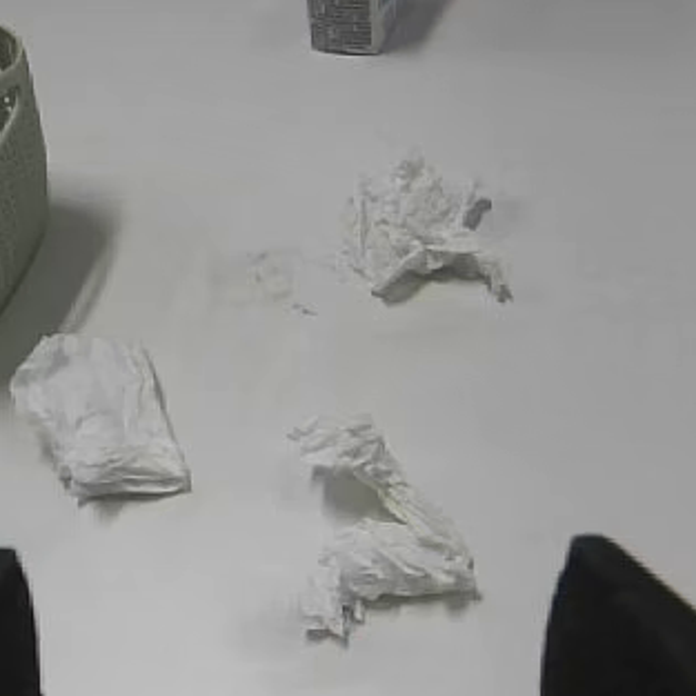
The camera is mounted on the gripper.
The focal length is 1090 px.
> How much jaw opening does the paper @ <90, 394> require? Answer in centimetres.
4.9 cm
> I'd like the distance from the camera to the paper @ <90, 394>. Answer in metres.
0.422 m
